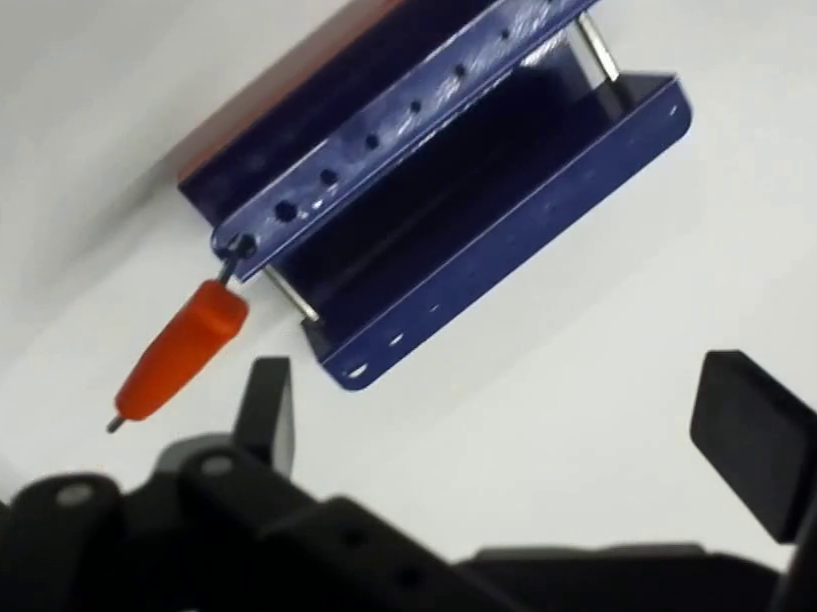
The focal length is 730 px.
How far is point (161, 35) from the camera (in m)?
0.293
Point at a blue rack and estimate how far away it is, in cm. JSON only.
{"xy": [348, 161], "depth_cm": 28.5}
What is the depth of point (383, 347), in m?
0.312
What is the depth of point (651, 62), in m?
0.361
